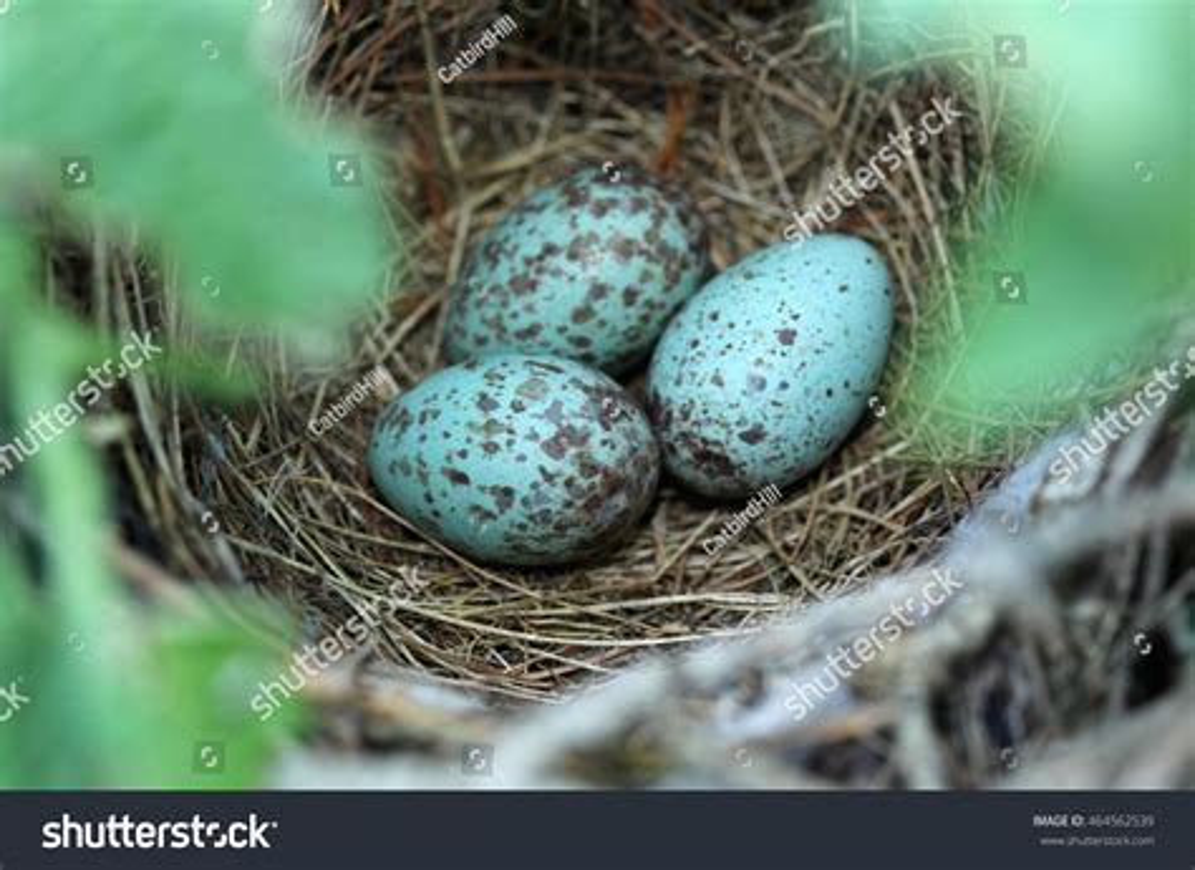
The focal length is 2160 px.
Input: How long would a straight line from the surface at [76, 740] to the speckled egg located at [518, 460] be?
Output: 5.7 cm
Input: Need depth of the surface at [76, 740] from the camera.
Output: 15.4 cm
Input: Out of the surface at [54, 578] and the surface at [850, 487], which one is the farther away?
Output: the surface at [850, 487]
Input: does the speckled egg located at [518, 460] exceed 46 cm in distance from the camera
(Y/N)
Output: N
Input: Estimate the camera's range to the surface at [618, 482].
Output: 20.1 cm
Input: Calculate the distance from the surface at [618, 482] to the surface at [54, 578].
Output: 6.1 cm
